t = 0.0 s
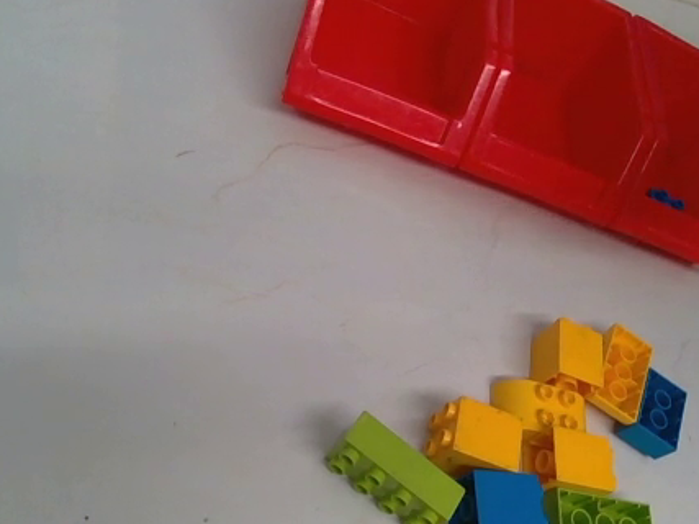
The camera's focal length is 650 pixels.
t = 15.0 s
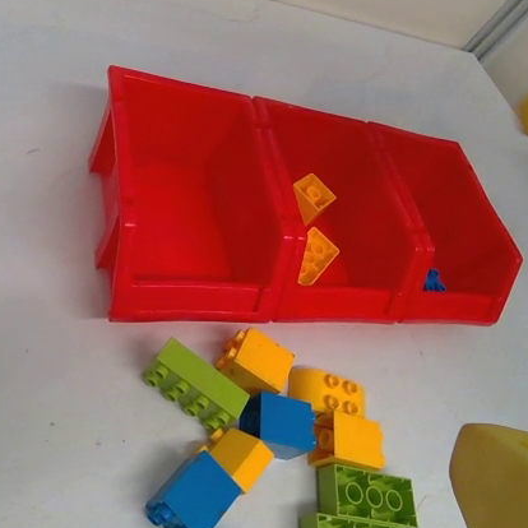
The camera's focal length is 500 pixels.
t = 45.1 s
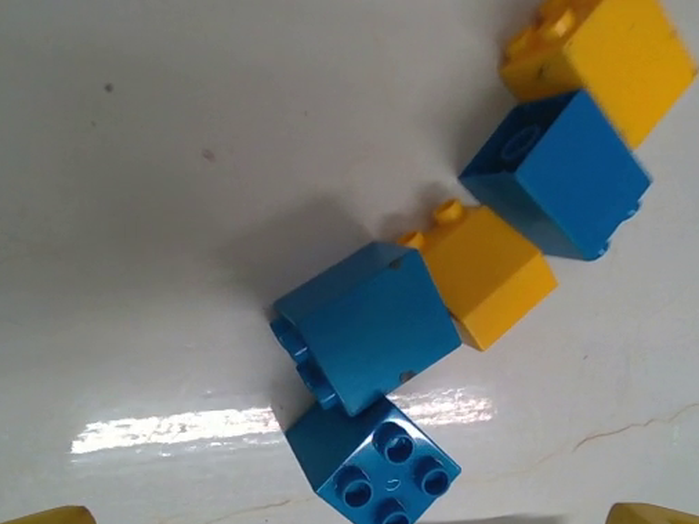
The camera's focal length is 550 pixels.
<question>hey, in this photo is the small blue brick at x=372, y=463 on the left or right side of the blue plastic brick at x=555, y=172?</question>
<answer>left</answer>
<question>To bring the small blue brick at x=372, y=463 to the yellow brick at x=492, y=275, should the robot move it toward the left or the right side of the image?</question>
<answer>right</answer>
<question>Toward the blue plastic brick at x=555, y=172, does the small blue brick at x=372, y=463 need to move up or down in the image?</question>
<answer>up</answer>
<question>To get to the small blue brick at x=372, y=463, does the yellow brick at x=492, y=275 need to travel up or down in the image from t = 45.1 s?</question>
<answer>down</answer>
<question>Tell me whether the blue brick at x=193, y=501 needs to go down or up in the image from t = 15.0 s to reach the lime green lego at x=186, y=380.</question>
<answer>up</answer>
